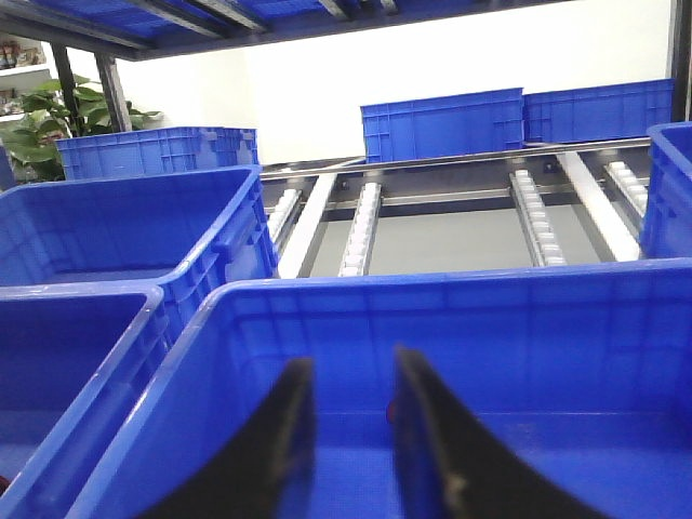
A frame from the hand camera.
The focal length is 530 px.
Of the two, pixel (469, 123) and pixel (208, 47), which is closest to the camera? Answer: pixel (469, 123)
Which sits further from the lens, pixel (317, 24) or pixel (310, 244)? Answer: pixel (317, 24)
How far away does pixel (448, 431) sit from the point where this was shot in metres? Number only. Answer: 0.08
